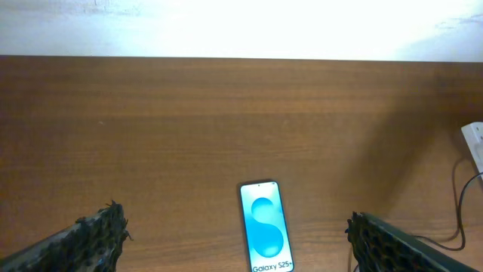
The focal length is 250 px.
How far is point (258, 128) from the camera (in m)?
0.52
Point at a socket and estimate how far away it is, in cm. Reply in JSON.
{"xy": [472, 131], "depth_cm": 55.3}
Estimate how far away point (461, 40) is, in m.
0.58
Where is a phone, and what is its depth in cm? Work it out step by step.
Position in the image: (264, 217)
Endpoints: (245, 230), (285, 224)
Size in pixels = √((285 - 245)² + (230 - 224)²) = 40 px
Actual size ≈ 7.5 cm
Distance from the camera = focal length × actual size / size in pixels = 250 × 7.5 / 40 = 46.9 cm
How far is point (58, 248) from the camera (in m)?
0.07
